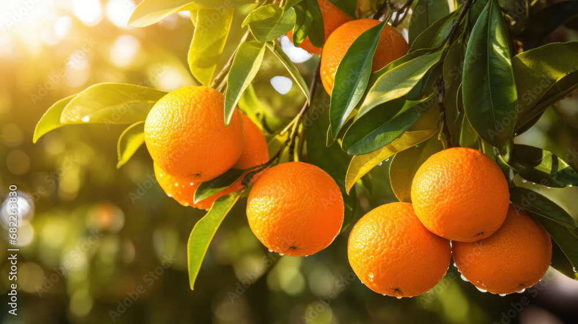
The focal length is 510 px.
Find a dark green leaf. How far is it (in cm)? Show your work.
Location: (329, 157)
Opposite edges: (310, 107), (352, 220)
Span in pixels = sqrt((352 - 310)**2 + (220 - 107)**2) = 121 px
True span ~ 11.3 cm
Distance = focal length * true span / span in pixels = 510 * 11.3 / 121 = 47.6 cm
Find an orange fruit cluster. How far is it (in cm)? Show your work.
Location: (458, 218)
Opposite edges: (349, 243), (538, 224)
Span in pixels = sqrt((538 - 349)**2 + (243 - 224)**2) = 190 px
True span ~ 13.1 cm
Distance = focal length * true span / span in pixels = 510 * 13.1 / 190 = 35.2 cm
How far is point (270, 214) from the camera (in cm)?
37.0
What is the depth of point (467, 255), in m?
0.36
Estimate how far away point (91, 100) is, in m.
0.41
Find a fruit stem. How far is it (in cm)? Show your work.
Location: (303, 111)
Opposite edges: (289, 160), (320, 61)
Span in pixels = sqrt((320 - 289)**2 + (160 - 61)**2) = 104 px
True span ~ 9.0 cm
Distance = focal length * true span / span in pixels = 510 * 9.0 / 104 = 44.1 cm
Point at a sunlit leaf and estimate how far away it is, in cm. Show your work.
Location: (353, 77)
Opposite edges: (331, 133), (383, 21)
Span in pixels = sqrt((383 - 331)**2 + (133 - 21)**2) = 123 px
True span ~ 8.2 cm
Distance = focal length * true span / span in pixels = 510 * 8.2 / 123 = 34.0 cm
